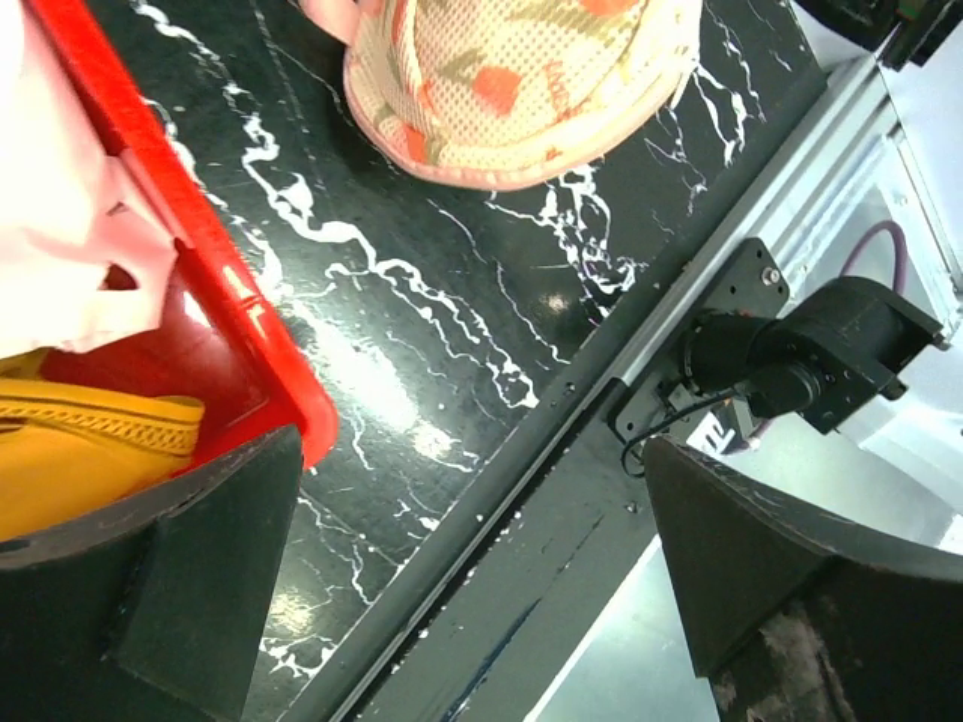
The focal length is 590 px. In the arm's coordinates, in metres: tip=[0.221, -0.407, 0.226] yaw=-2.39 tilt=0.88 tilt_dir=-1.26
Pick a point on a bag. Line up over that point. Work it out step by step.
Bag: pixel (492, 94)
Going straight down, the gripper lands at: (310, 366)
Offset right in the image ≈ 0.048 m
Offset up in the image ≈ 0.119 m
Image right, in the arm's axes = (cos(yaw), sin(yaw)) = (cos(-2.39), sin(-2.39)) = (-0.731, -0.683)
Image up, in the arm's axes = (-sin(yaw), cos(yaw)) = (0.683, -0.731)
Move = offset right * image right + offset up * image up = 0.048 * (-0.731, -0.683) + 0.119 * (0.683, -0.731) = (0.046, -0.120) m
Goal = tip + move = (0.221, -0.407) + (0.046, -0.120) = (0.267, -0.527) m
Distance to move = sqrt(0.046^2 + (-0.120)^2) = 0.129 m
Already lined up (within 0.02 m)? 0.129 >= 0.02, so no
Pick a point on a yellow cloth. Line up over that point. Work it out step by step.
Yellow cloth: pixel (82, 447)
Going straight down, the gripper lands at: (310, 366)
Offset right in the image ≈ -0.106 m
Offset up in the image ≈ -0.028 m
Image right, in the arm's axes = (cos(yaw), sin(yaw)) = (cos(-2.39), sin(-2.39)) = (-0.731, -0.683)
Image up, in the arm's axes = (-sin(yaw), cos(yaw)) = (0.683, -0.731)
Move = offset right * image right + offset up * image up = -0.106 * (-0.731, -0.683) + (-0.028) * (0.683, -0.731) = (0.058, 0.093) m
Goal = tip + move = (0.221, -0.407) + (0.058, 0.093) = (0.279, -0.314) m
Distance to move = sqrt(0.058^2 + 0.093^2) = 0.110 m
Already lined up (within 0.02 m)? 0.110 >= 0.02, so no
